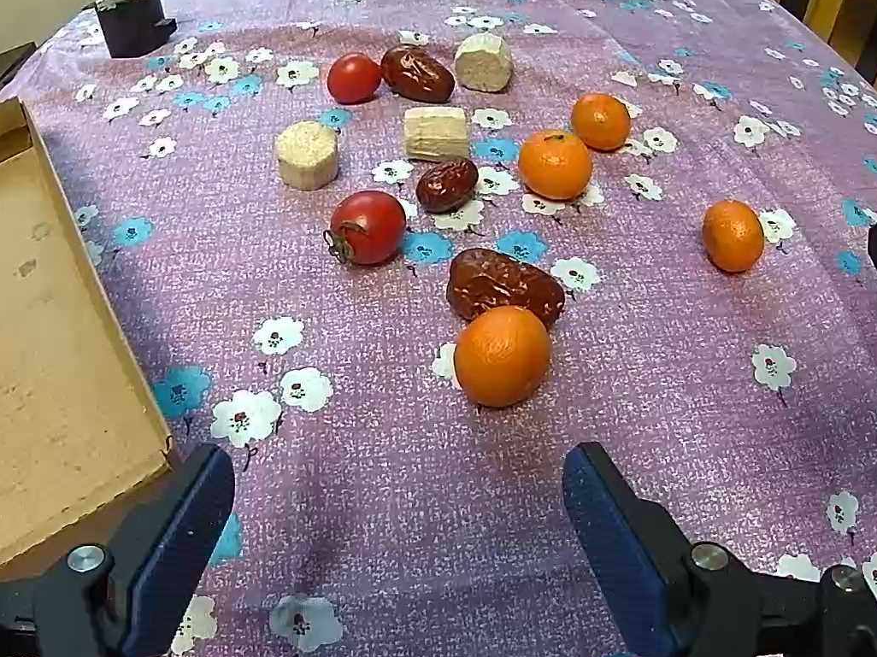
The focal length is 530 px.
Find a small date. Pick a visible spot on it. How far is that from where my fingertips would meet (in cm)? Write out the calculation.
Where the fingertips would meet: at (396, 448), depth ≈ 13.1 cm
Small date: at (446, 184), depth ≈ 22.7 cm
Forward = object depth - fingertip depth = 22.7 - 13.1 = 9.6 cm
Right of the fingertips ≈ 2.2 cm
Down from the fingertips ≈ -9.1 cm
Straight-line distance = sqrt(forward^2 + right^2 + down^2) = sqrt(9.6^2 + 2.2^2 + (-9.1)^2) = 13.4 cm
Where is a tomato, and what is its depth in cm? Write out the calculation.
Pixel: (367, 226)
Opposite edges: (353, 267), (377, 189)
Size in pixels = sqrt((377 - 353)^2 + (267 - 189)^2) = 82 px
True size ≈ 3.3 cm
Distance = focal length * true size / size in pixels = 530 * 3.3 / 82 = 21.3 cm
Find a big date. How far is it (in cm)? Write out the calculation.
Pixel: (503, 286)
Opposite edges: (447, 283), (564, 289)
Size in pixels = sqrt((564 - 447)^2 + (289 - 283)^2) = 117 px
True size ≈ 4.3 cm
Distance = focal length * true size / size in pixels = 530 * 4.3 / 117 = 19.5 cm
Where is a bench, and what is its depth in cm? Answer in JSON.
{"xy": [406, 605], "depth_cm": 13.8}
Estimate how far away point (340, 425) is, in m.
0.176
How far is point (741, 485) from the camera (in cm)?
15.4
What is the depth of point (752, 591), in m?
0.058
